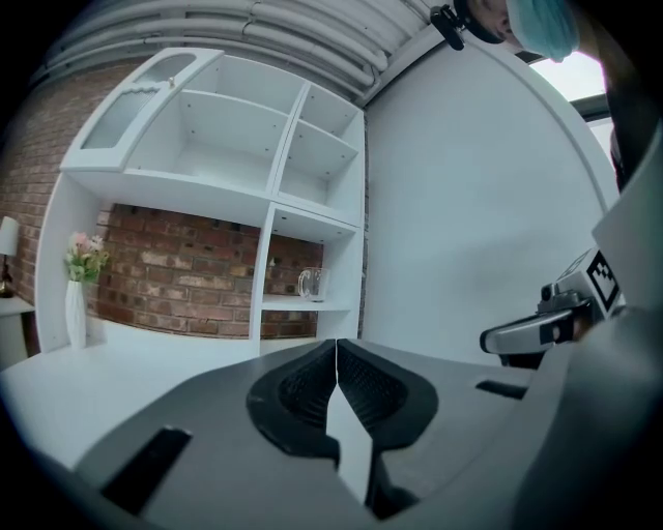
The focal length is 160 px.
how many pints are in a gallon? there are 8 pints in a gallon.
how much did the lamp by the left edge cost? can't tell from a photo
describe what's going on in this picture it's a fisheye view from a gripper facing a white shelving unit against a brick wall, with part of a masked person and another gripper on the right.
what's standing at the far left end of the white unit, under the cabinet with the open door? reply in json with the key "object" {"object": "white vase with flowers"}
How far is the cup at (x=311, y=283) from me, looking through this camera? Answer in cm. 46.5 centimetres
